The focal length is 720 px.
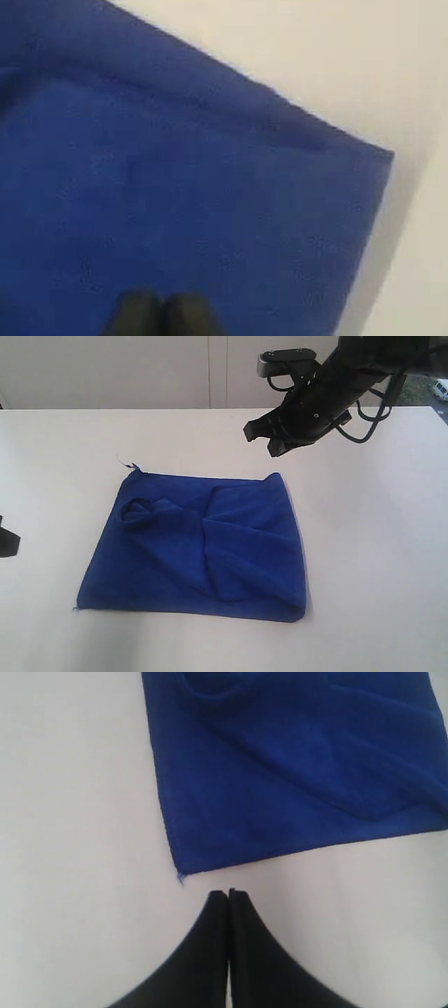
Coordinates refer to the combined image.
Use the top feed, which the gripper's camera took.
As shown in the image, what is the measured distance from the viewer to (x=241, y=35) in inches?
10.45

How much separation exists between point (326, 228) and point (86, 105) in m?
0.095

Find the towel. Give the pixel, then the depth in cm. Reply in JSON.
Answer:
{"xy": [59, 219], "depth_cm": 25.5}

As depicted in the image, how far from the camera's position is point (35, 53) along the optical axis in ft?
0.871

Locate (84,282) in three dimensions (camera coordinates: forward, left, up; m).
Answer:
(0.252, 0.049, -0.041)

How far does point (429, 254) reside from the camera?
0.829ft

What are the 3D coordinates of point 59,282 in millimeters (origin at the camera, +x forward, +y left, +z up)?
(253, 58, -41)

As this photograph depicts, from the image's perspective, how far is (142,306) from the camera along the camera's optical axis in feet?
0.358

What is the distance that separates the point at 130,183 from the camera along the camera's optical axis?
10.05 inches

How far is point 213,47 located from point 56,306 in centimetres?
10.9

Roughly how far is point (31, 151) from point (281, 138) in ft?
0.297

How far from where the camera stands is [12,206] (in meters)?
0.257

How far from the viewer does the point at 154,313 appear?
106 mm

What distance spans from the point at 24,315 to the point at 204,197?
0.076 meters

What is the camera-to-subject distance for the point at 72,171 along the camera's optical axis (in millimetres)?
257
